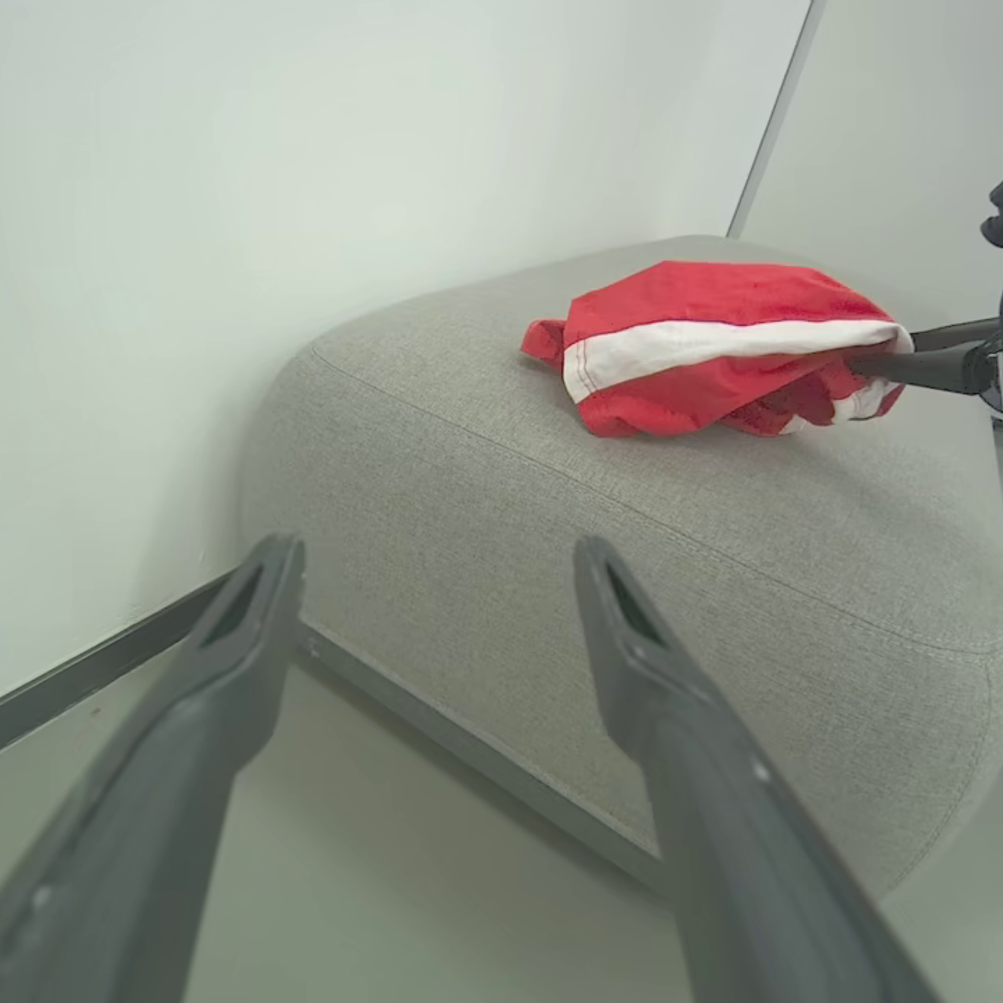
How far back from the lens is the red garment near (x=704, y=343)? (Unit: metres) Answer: 0.400 m
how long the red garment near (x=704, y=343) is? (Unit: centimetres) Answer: 23.4 cm
